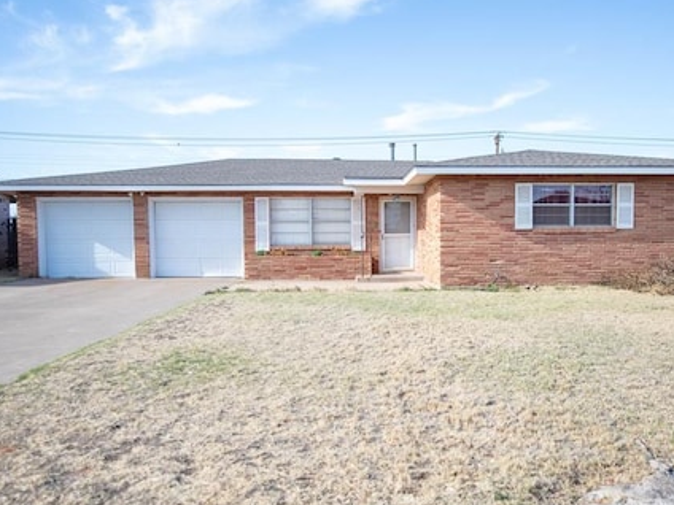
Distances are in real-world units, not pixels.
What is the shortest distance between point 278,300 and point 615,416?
759 cm

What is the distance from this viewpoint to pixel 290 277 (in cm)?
1616

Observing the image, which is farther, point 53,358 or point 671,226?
point 671,226

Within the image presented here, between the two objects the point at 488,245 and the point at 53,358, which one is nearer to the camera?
the point at 53,358

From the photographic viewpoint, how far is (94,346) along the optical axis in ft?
21.5

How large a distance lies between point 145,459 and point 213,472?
1.61ft

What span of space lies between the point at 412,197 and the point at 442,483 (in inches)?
555

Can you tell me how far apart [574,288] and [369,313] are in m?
6.07

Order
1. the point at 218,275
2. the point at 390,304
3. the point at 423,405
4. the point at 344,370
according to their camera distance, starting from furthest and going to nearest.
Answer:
the point at 218,275 → the point at 390,304 → the point at 344,370 → the point at 423,405

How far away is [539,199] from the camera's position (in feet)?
42.9

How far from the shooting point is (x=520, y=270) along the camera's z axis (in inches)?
512

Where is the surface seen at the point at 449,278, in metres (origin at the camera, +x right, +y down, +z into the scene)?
(2.66, 0.63, 12.96)

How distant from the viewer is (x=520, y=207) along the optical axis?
42.6 feet

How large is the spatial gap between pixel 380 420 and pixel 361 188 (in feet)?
40.0

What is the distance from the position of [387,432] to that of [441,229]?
31.6ft

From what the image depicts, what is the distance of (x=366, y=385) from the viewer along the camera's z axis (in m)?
4.78

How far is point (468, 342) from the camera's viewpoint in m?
6.44

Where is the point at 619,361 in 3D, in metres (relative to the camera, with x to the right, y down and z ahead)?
(2.85, 1.10, 5.40)

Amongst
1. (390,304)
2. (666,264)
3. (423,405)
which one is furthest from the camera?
(666,264)

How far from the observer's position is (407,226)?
16859mm

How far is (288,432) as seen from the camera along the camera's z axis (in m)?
3.75

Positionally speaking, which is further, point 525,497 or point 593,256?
point 593,256

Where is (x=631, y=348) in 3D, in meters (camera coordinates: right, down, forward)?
(3.30, 1.08, 5.98)
